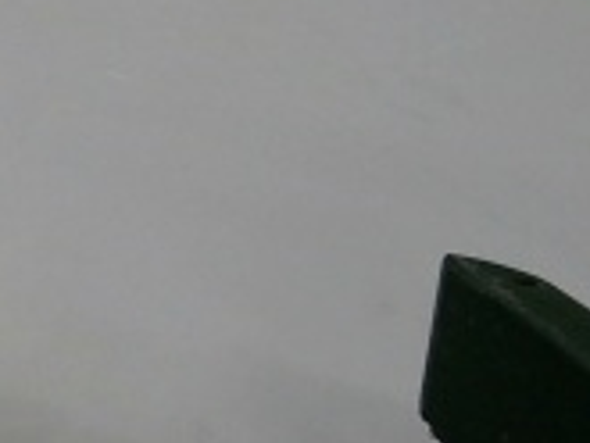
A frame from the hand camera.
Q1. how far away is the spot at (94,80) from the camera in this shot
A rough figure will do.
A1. I'd say 0.23 m.

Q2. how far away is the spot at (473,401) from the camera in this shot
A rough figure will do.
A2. I'd say 0.10 m.

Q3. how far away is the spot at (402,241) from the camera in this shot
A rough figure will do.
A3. I'd say 0.19 m.

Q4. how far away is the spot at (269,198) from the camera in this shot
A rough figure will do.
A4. I'd say 0.20 m.

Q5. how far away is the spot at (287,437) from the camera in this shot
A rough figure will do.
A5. I'd say 0.14 m.

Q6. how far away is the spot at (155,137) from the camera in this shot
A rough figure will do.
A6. I'd say 0.21 m.

